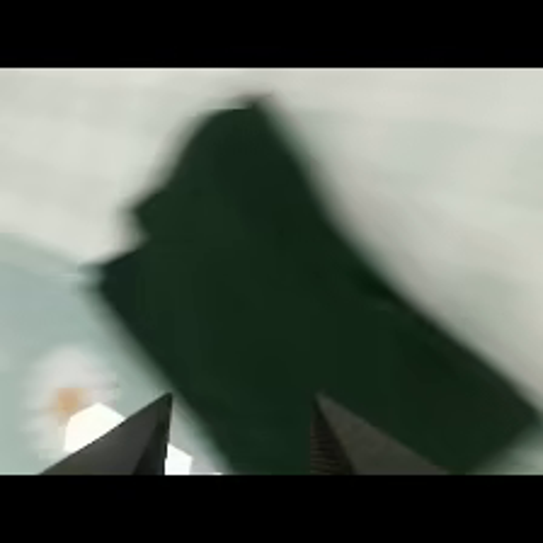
The camera's distance to the surface at (x=134, y=355) comes out to 0.510 m.
For the surface at (x=447, y=301) versus the surface at (x=168, y=122), closer to the camera is the surface at (x=447, y=301).
The distance from the camera to the surface at (x=153, y=185) is 0.476 m.
The direct distance between the surface at (x=447, y=301) and the surface at (x=134, y=355) works out to 0.284 m.
Straight-line distance, the surface at (x=153, y=185) to the surface at (x=158, y=299): 0.098 m.
A string stretched from the surface at (x=338, y=175) to the surface at (x=299, y=449) would measure 0.198 m.
The range from the camera to the surface at (x=158, y=299) is 0.483 m.
